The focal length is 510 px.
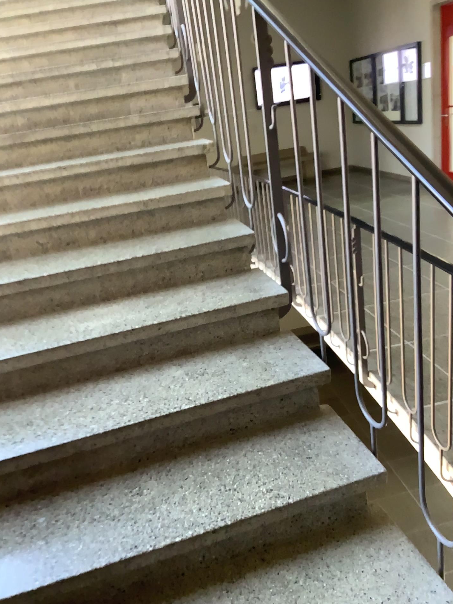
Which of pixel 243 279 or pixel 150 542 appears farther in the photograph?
pixel 243 279

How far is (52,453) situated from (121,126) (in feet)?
5.94

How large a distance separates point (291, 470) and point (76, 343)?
2.57 feet

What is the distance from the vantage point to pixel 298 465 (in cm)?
141

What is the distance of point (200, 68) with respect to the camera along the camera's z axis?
8.08ft

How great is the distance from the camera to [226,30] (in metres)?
1.91

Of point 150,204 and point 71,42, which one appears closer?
point 150,204

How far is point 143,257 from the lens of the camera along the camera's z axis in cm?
195

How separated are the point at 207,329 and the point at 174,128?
135 centimetres

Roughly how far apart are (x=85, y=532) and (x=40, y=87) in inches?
98.9

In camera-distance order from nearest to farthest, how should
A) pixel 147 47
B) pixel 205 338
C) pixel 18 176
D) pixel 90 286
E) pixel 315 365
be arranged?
1. pixel 315 365
2. pixel 205 338
3. pixel 90 286
4. pixel 18 176
5. pixel 147 47

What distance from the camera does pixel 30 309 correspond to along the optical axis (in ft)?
6.26

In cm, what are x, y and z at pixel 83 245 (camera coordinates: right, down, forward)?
(-60, -24, 215)

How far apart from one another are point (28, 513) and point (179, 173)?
161cm

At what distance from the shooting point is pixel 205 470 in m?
1.45

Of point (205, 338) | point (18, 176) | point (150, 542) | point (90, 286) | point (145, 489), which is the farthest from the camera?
point (18, 176)

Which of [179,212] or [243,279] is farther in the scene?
[179,212]

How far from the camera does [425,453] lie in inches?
47.4

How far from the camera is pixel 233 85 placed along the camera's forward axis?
6.39ft

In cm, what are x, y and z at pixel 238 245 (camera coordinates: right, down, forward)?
(5, -23, 204)

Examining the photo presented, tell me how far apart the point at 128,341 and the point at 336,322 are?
1865mm

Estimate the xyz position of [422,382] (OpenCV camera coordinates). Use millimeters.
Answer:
(437, 178, 1145)

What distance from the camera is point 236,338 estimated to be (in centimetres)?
182
